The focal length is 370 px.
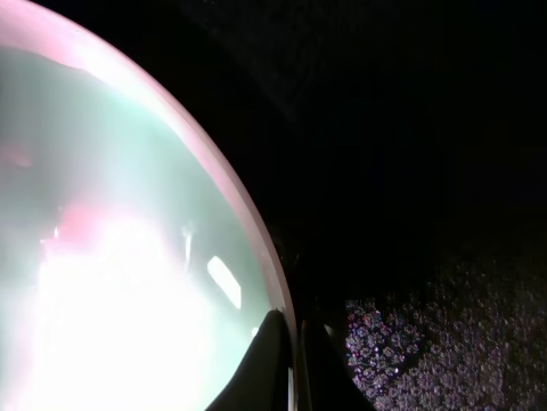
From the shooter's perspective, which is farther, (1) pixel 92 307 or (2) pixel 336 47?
(1) pixel 92 307

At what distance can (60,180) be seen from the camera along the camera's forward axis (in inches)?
4.32

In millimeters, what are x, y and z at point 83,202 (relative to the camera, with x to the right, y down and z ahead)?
(-56, -1, 110)

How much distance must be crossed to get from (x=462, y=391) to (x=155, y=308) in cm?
9.2

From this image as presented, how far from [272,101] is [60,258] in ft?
0.266

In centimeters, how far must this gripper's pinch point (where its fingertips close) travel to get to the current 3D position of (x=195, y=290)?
3.0

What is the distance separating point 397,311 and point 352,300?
12 mm

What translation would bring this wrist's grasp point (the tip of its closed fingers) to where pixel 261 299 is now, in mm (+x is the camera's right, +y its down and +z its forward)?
(-6, -8, 10)

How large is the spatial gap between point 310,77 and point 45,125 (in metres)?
0.077

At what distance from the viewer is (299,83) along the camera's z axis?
0.094m

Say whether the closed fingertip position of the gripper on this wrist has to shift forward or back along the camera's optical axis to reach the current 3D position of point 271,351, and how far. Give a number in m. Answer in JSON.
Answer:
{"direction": "back", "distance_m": 0.024}

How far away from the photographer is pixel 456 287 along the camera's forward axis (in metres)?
0.097

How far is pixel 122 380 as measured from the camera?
0.120m

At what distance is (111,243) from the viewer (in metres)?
0.111

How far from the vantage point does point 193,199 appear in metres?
0.103

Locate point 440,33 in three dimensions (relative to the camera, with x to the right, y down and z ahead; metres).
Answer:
(0.040, -0.041, 0.086)

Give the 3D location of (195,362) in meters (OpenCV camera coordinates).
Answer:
(-0.024, 0.048, 0.113)

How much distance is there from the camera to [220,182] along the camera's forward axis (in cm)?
10.1

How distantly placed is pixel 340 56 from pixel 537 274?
0.075 meters

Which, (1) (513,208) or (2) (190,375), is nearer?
(1) (513,208)

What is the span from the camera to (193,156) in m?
0.101

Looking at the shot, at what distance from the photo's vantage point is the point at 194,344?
0.112 meters

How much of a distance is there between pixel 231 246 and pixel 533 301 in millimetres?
82

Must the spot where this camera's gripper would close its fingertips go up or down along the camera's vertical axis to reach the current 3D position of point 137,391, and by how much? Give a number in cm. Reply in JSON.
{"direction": "down", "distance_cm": 2.5}
